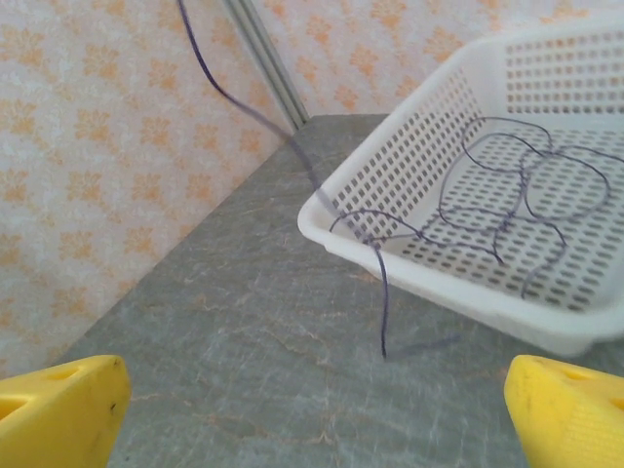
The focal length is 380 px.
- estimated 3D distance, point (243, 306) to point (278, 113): 47.2 cm
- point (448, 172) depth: 44.8 cm
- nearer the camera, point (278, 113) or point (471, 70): point (471, 70)
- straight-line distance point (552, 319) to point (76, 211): 63.5 cm
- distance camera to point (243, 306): 46.4 cm
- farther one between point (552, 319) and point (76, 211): point (76, 211)
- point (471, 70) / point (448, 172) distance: 12.9 cm
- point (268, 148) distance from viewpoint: 79.8 cm
